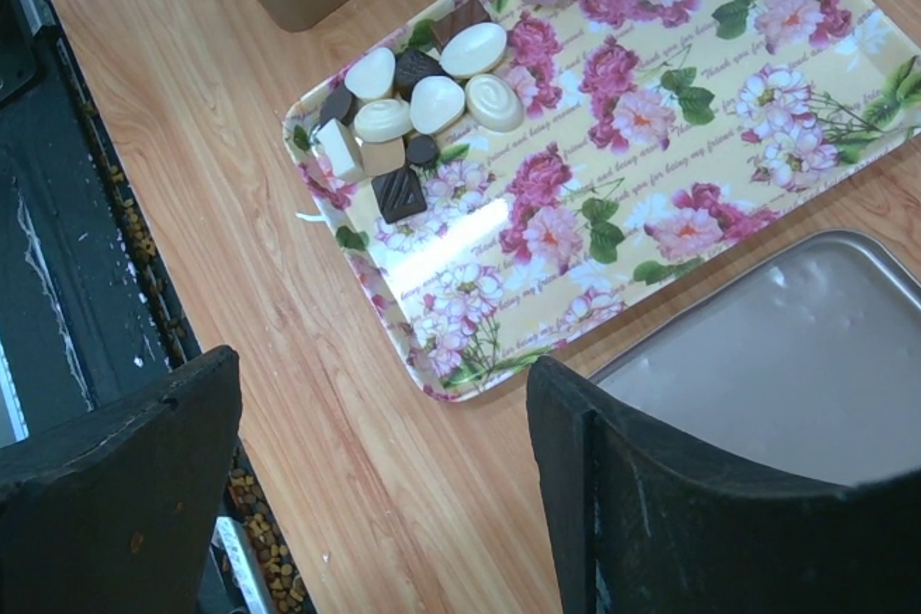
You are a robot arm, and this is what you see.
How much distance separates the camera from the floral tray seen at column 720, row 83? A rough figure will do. ~13 in.
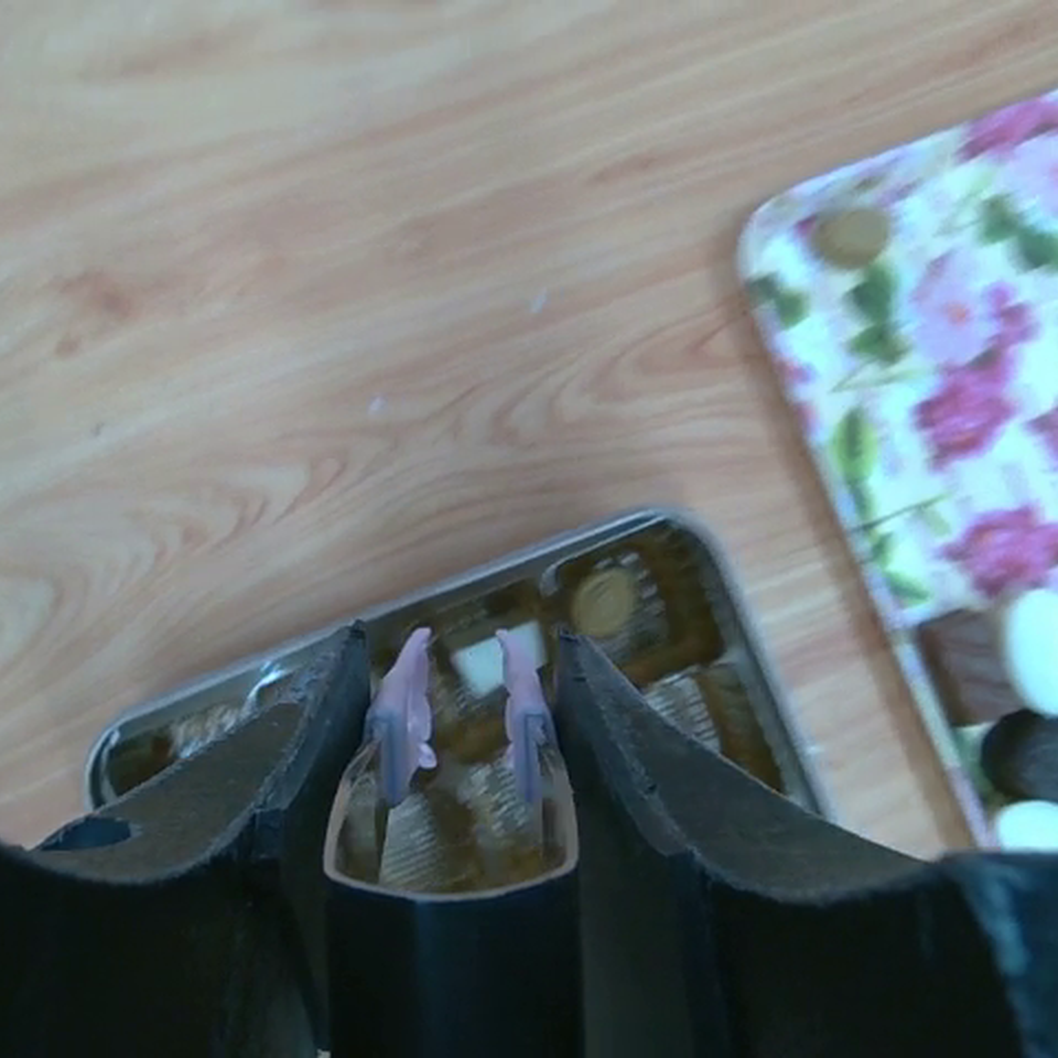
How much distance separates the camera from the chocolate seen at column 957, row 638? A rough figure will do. ~12 in.
